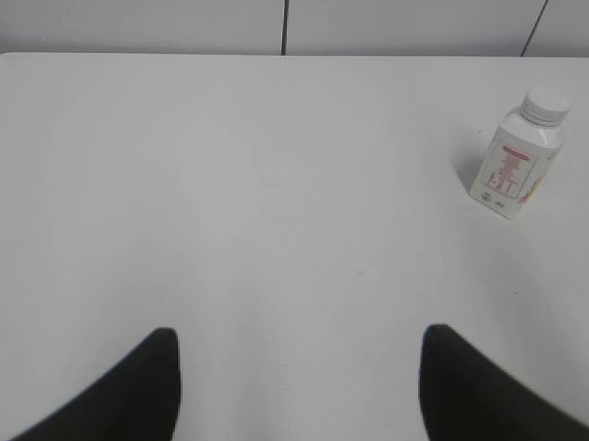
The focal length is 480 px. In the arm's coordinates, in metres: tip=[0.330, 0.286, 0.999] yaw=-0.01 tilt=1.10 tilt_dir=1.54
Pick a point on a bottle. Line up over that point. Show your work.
Bottle: pixel (529, 137)
Where the gripper would land: below the image
Offset right in the image ≈ 0.202 m
Offset up in the image ≈ 0.274 m
Image right, in the arm's axes = (cos(yaw), sin(yaw)) = (cos(-0.01), sin(-0.01)) = (1.000, -0.010)
Image up, in the arm's axes = (-sin(yaw), cos(yaw)) = (0.010, 1.000)
Move = offset right × image right + offset up × image up = 0.202 × (1.000, -0.010) + 0.274 × (0.010, 1.000) = (0.205, 0.272) m
Goal = tip + move = (0.330, 0.286) + (0.205, 0.272) = (0.535, 0.558) m
Distance to move = √(0.205² + 0.272²) = 0.341 m
Lined up before moving (within 0.02 m)? 0.341 ≥ 0.02, so no
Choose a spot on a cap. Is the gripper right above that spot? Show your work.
Cap: pixel (544, 107)
Where the gripper would land: below the image
Offset right in the image ≈ 0.207 m
Offset up in the image ≈ 0.283 m
Image right, in the arm's axes = (cos(yaw), sin(yaw)) = (cos(-0.01), sin(-0.01)) = (1.000, -0.010)
Image up, in the arm's axes = (-sin(yaw), cos(yaw)) = (0.010, 1.000)
Move = offset right × image right + offset up × image up = 0.207 × (1.000, -0.010) + 0.283 × (0.010, 1.000) = (0.210, 0.281) m
Goal = tip + move = (0.330, 0.286) + (0.210, 0.281) = (0.540, 0.567) m
Distance to move = √(0.210² + 0.281²) = 0.351 m
Lined up (within 0.02 m)? 0.351 ≥ 0.02, so no
